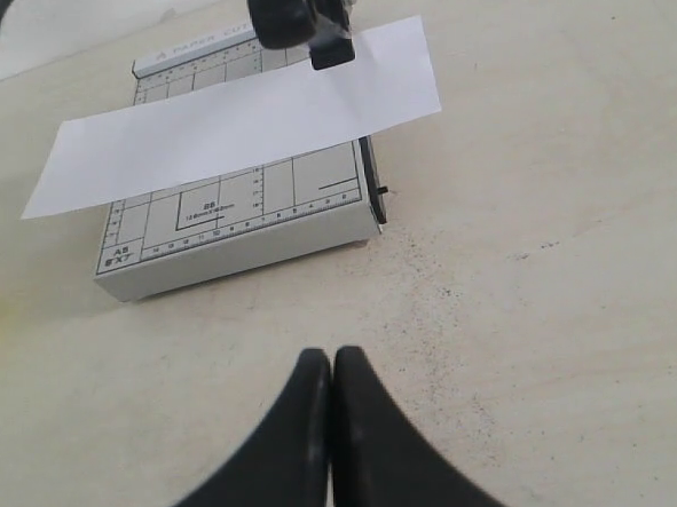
Tell me how far into the scene the point at (251, 79) sits, measured from the camera. In centimetres, please. 41.9 cm
Tell me how far into the scene the point at (154, 120) sits, measured from the camera. In centimetres, please. 42.5 cm
Tell me how far into the scene the point at (513, 115) sits, measured from the camera. In centimetres, please. 36.7 cm
